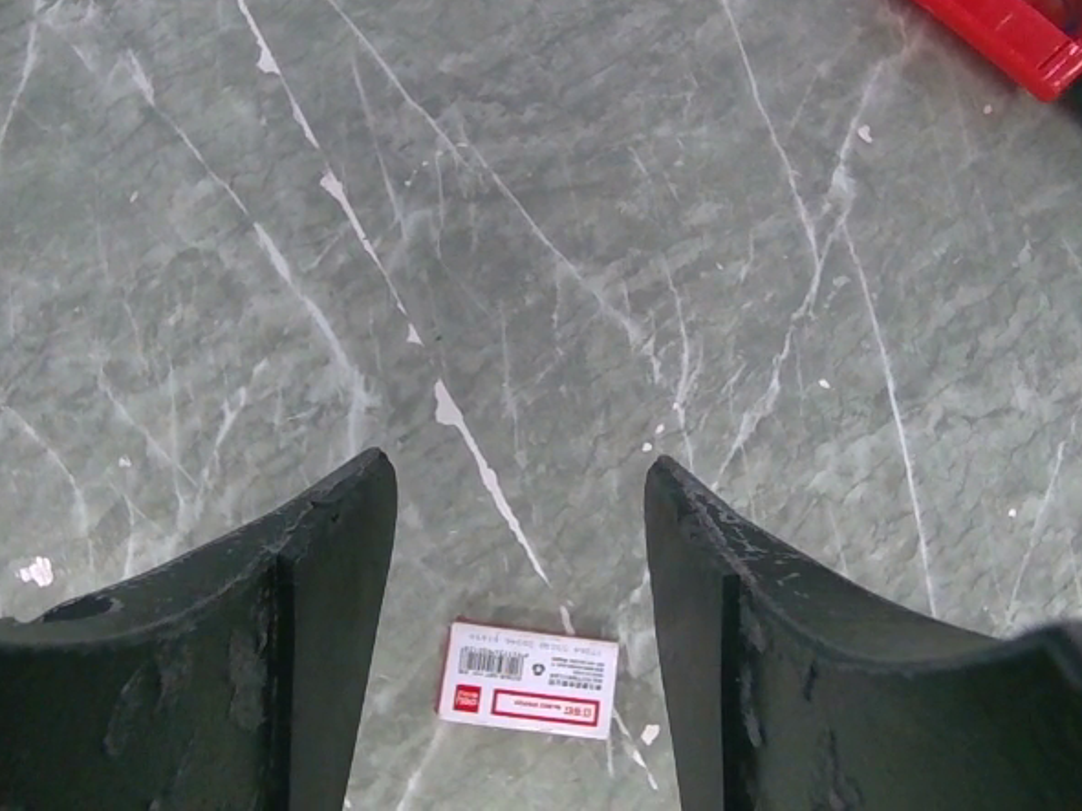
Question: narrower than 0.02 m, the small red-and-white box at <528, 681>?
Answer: No.

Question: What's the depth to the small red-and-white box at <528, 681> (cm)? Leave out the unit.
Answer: 32

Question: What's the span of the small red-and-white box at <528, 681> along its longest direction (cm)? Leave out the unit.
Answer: 7

